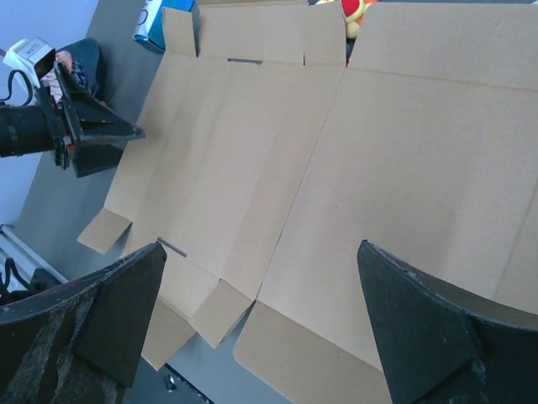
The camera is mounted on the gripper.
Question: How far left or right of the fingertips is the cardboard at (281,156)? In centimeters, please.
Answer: Right 1.8cm

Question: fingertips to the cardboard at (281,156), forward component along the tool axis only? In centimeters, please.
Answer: Around 19.3cm

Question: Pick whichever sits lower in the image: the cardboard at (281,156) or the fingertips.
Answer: The fingertips

